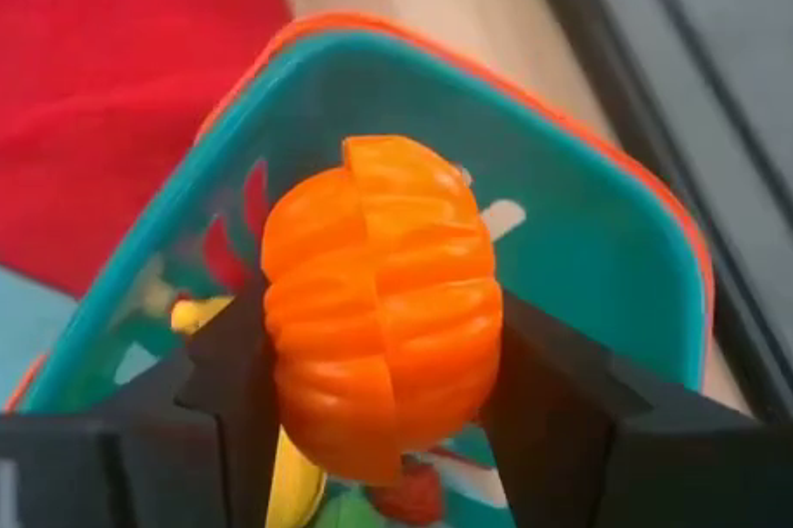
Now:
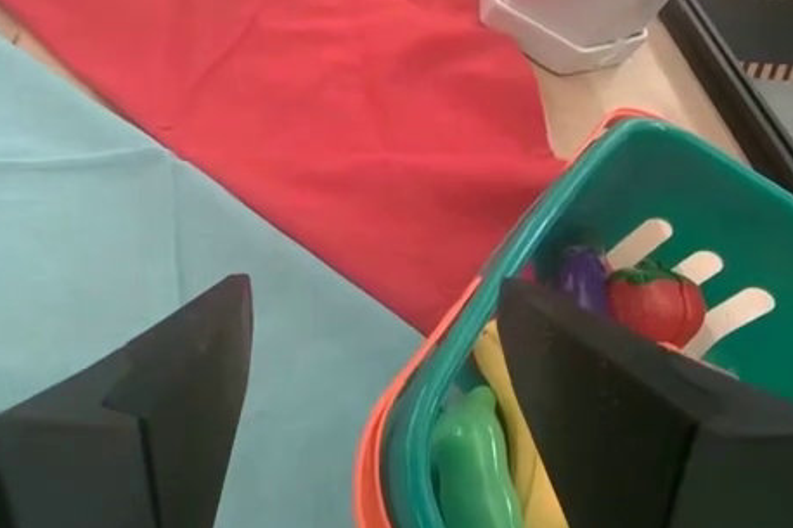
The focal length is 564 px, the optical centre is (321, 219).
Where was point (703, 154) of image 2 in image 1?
[416, 61]
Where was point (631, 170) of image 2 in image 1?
[339, 91]
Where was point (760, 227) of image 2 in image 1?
[495, 136]
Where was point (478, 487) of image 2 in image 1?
hidden
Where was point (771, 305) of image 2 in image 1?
[522, 215]
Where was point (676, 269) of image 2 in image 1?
hidden
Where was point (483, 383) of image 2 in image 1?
hidden
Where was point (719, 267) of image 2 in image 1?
[465, 181]
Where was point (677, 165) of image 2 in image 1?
[391, 76]
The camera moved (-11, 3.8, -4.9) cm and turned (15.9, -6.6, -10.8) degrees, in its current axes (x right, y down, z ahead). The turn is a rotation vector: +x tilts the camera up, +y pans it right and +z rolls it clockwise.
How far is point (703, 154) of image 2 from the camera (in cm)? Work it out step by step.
Same point in image 1: (416, 61)
Lens distortion: small
Corrected for the turn = (416, 61) rotated by (-15.9, 6.6, 10.8) degrees = (494, 245)
Parallax in x = 494 − 703 = -209 px
Pixels from centre = 494 − 321 = 173 px
Depth = (focal length × move right − pixels from centre × move ahead) ÷ parallax = (564 × (-11) − 173 × (-4.9)) ÷ (-209) = (-6204 − (-847.7)) ÷ (-209) = -5356.3 ÷ (-209) = 25.6 cm
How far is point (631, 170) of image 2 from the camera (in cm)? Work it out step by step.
Same point in image 1: (339, 91)
Lens distortion: small
Corrected for the turn = (339, 91) rotated by (-15.9, 6.6, 10.8) degrees = (412, 260)
Parallax in x = 412 − 631 = -219 px
Pixels from centre = 412 − 321 = 91 px
Depth = (focal length × move right − pixels from centre × move ahead) ÷ parallax = (564 × (-11) − 91 × (-4.9)) ÷ (-219) = (-6204 − (-445.9)) ÷ (-219) = -5758.1 ÷ (-219) = 26.3 cm
